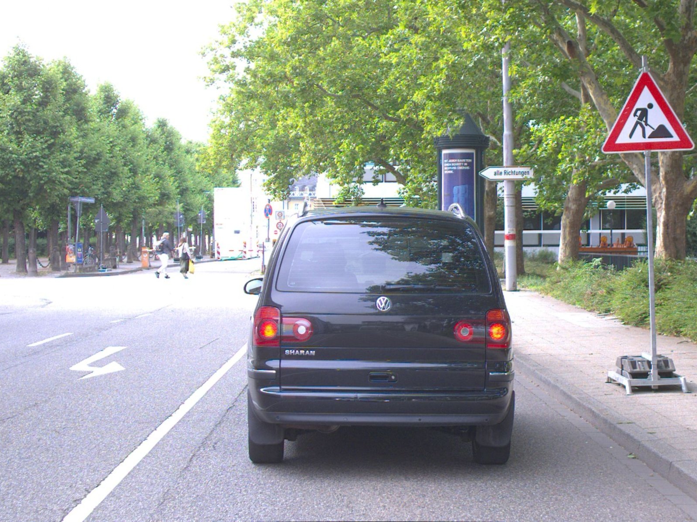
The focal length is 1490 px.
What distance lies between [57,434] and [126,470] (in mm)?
1764

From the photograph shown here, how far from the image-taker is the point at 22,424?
476 inches

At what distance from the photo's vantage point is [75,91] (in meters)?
65.1

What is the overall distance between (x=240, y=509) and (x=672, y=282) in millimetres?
17402

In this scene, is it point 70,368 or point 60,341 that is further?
point 60,341

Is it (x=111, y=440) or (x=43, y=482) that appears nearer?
(x=43, y=482)

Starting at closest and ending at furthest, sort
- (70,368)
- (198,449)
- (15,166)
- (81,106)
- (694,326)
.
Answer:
1. (198,449)
2. (70,368)
3. (694,326)
4. (15,166)
5. (81,106)

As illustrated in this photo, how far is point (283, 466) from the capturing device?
9372 millimetres

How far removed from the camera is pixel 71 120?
6395 centimetres

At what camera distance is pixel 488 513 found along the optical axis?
8317 millimetres

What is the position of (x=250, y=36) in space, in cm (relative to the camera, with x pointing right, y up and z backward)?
(-303, 693, -4629)

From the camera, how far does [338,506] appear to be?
8488 millimetres

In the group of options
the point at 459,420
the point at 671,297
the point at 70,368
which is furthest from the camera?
the point at 671,297

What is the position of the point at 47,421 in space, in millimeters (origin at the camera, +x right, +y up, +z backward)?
(-2452, -1299, -12184)

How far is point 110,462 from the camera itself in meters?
10.0

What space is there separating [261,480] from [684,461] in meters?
2.75

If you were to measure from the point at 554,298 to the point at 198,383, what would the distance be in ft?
61.4

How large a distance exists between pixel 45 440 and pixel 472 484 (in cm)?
353

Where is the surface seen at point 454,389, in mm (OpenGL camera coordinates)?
(630, -761, -8851)

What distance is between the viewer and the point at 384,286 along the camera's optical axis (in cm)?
885

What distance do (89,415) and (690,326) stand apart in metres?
10.8

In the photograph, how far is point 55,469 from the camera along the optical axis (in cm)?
971

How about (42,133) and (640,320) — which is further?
(42,133)
